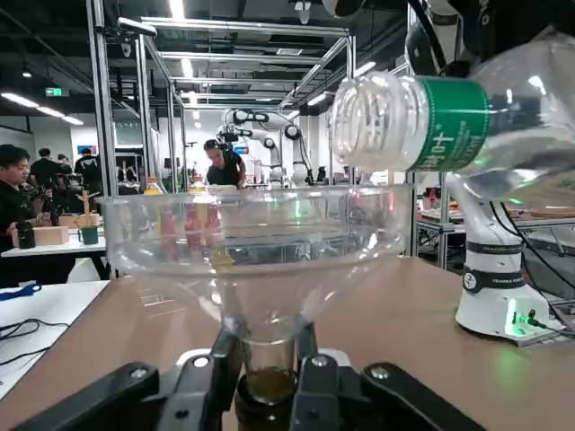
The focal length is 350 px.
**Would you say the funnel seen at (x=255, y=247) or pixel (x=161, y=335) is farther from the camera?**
Pixel (x=161, y=335).

